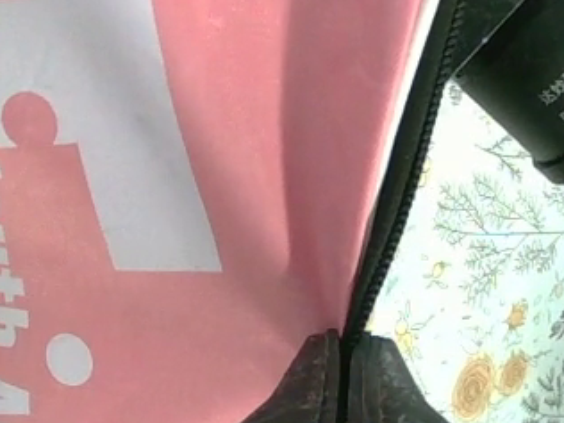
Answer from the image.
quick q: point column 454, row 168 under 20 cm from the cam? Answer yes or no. No
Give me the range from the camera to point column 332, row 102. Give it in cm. 13.7
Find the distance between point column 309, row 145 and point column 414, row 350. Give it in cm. 27.4
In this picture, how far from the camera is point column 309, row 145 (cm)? 14.0
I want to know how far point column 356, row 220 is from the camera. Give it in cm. 13.5
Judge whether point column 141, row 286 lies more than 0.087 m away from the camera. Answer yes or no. Yes
